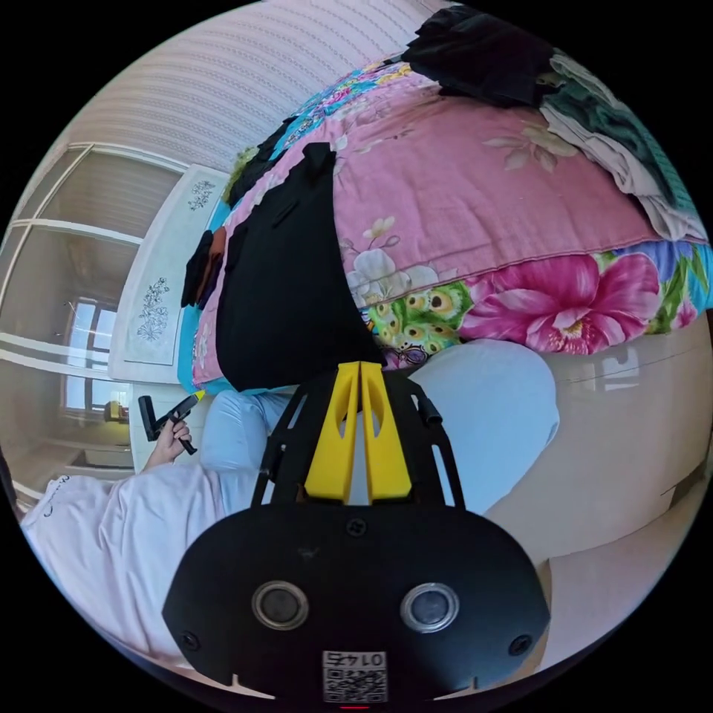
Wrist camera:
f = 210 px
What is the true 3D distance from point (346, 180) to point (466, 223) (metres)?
0.245 m
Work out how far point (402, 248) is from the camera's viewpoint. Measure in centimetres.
Depth: 21.2 cm.
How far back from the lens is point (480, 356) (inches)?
Maybe 7.3 in.
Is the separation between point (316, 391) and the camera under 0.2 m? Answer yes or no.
Yes.
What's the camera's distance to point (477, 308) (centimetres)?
Maybe 18.7 cm.
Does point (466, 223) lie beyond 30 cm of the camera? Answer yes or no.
No.
